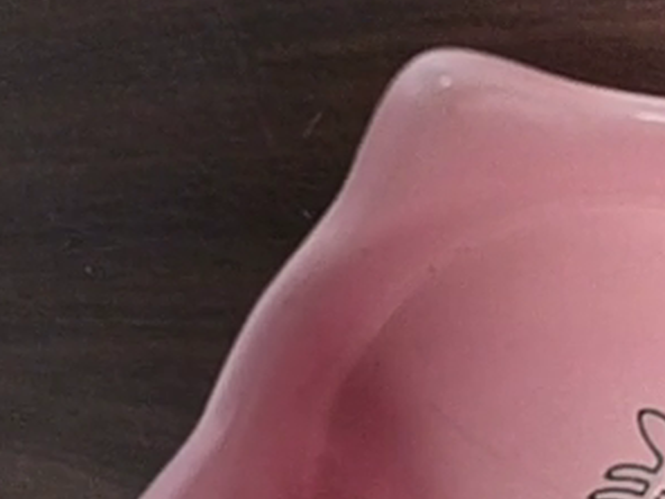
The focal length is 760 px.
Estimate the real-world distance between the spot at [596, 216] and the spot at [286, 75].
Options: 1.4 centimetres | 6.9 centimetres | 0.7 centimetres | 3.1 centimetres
6.9 centimetres
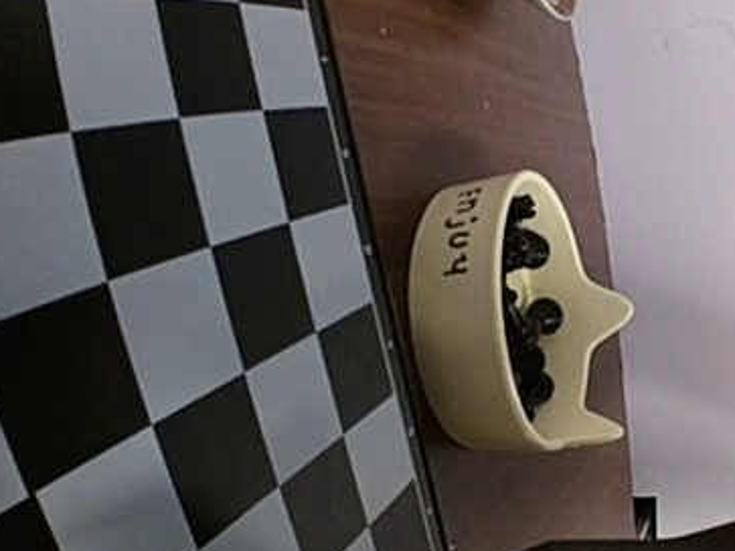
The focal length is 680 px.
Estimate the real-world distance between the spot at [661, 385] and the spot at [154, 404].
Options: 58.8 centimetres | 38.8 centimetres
58.8 centimetres
